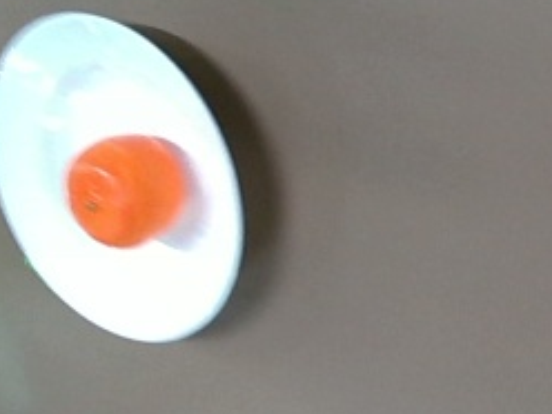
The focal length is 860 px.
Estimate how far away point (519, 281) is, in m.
0.48
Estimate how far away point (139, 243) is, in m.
0.56
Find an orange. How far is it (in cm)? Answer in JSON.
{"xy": [125, 188], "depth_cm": 53.5}
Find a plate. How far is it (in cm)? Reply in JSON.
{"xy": [43, 103], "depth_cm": 59.9}
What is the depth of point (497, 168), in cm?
46.5
